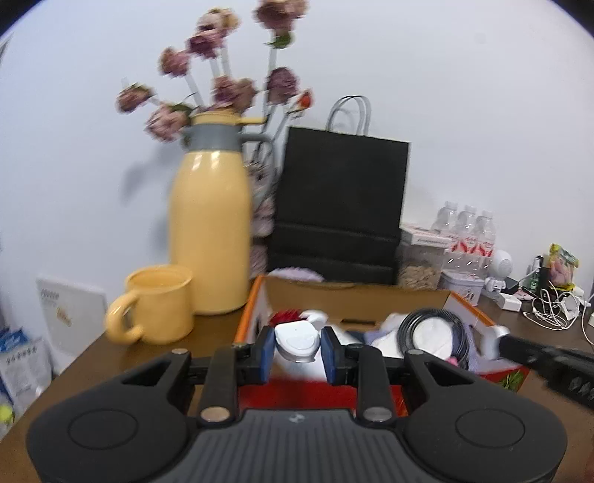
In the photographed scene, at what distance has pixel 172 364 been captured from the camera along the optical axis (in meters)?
0.084

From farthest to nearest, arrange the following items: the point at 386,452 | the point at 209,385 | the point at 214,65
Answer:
1. the point at 214,65
2. the point at 209,385
3. the point at 386,452

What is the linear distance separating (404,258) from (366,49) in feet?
1.718

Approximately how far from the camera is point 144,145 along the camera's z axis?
59.6cm

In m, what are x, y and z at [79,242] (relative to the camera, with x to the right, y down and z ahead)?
(-0.704, -0.085, 0.681)

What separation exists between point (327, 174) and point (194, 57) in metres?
0.483

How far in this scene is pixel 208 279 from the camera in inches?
15.58

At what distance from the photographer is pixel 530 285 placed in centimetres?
63.6

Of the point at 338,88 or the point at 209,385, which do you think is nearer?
the point at 209,385

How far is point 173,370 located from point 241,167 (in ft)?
1.229

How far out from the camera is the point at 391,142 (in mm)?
479

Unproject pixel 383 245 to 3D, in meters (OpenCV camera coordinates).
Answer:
(0.173, -0.046, 0.540)

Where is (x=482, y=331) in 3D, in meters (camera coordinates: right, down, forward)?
(0.263, 0.089, 0.320)

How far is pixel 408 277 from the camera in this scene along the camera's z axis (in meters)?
0.551

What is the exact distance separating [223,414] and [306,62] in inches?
27.83

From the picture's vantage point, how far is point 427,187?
0.610 meters

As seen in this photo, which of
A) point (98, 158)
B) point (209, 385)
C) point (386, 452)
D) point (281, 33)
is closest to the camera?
point (386, 452)

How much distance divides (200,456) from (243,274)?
0.405m

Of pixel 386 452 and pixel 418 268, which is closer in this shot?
pixel 386 452

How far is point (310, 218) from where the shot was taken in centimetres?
54.0

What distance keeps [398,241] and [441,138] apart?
0.316 meters

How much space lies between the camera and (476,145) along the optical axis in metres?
0.564

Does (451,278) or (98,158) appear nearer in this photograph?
(451,278)
